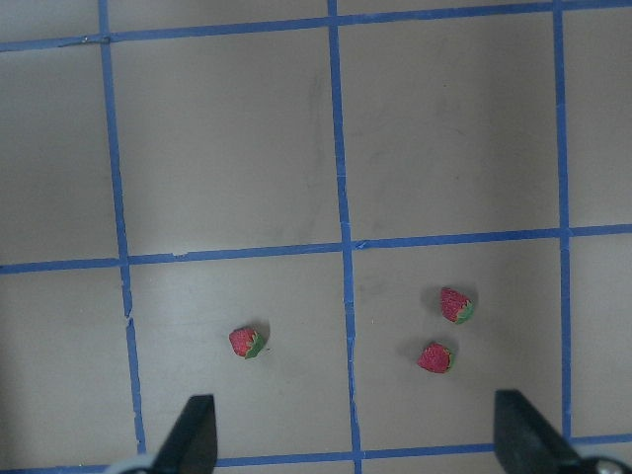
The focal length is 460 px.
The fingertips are 13.4 inches off the work surface.
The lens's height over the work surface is 19.5 inches.
